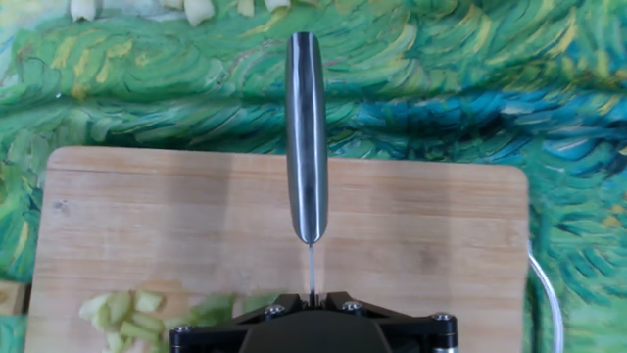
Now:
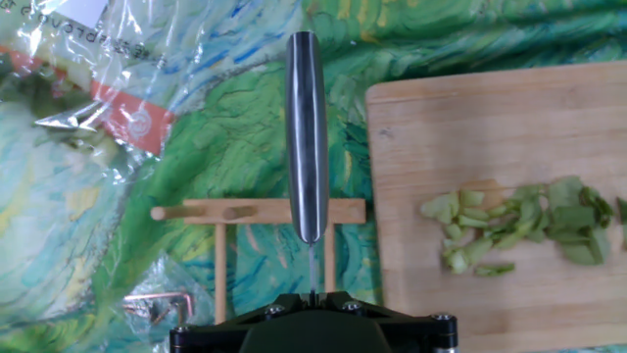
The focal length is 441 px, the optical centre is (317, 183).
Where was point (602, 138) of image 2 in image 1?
[322, 249]
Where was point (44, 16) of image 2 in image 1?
out of view
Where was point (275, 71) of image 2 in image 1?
out of view
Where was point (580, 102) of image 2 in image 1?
hidden
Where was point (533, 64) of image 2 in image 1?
[268, 150]
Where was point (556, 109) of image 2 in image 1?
[273, 206]
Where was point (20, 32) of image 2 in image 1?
out of view
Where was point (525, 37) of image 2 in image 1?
[247, 117]
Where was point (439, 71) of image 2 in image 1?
[150, 142]
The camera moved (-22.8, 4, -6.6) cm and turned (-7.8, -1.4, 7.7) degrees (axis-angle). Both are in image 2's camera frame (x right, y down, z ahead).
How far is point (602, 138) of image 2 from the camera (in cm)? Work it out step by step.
Match in image 1: (322, 249)
Lens distortion: small
Corrected for the turn = (322, 249) rotated by (7.8, 1.4, -7.7) degrees = (337, 187)
Disparity in x = 337 - 602 = -265 px
Pixels from centre = 337 - 317 = 20 px
Depth = (focal length * move right - pixels from centre * move ahead) / disparity = (441 * (-22.8) - 20 * (-6.6)) / (-265) = (-10054.8 - (-132)) / (-265) = -9922.8 / (-265) = 37.4 cm
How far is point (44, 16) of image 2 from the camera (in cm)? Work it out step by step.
Match in image 1: out of view, so can't triangulate
Depth by eye: about 38.9 cm
